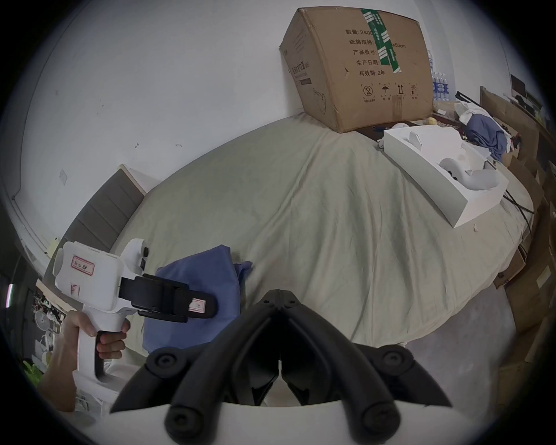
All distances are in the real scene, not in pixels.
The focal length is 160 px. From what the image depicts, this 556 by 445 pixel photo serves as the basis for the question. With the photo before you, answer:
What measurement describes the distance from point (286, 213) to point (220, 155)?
700mm

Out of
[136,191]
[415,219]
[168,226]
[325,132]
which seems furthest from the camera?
[136,191]

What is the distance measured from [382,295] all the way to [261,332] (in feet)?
0.572

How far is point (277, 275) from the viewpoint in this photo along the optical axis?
243 mm

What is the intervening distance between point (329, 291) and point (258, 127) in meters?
1.127

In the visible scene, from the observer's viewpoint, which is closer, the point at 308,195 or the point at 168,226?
the point at 308,195

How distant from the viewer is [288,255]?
0.852 feet

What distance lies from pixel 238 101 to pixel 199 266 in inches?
42.46

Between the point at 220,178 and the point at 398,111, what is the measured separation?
760 millimetres

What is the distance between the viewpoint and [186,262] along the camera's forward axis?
0.251 metres

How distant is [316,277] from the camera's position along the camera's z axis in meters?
0.218

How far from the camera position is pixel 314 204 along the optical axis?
1.033 feet

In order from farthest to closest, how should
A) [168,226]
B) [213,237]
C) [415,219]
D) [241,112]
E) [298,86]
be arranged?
[241,112] → [298,86] → [168,226] → [213,237] → [415,219]

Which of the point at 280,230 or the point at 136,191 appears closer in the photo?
the point at 280,230

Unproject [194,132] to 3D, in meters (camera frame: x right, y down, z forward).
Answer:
(-0.592, -0.641, 0.970)

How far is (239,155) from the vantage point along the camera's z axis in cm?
69.1

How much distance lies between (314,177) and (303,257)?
21.0cm

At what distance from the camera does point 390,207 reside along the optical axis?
245 mm

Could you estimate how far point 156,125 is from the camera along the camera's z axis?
858mm

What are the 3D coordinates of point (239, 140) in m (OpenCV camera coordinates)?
(-0.231, -0.496, 0.904)

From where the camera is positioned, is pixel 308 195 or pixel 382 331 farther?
pixel 308 195

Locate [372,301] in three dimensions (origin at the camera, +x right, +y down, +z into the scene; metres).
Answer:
(0.117, 0.097, 0.167)

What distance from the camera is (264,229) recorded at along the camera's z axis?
1.043 feet
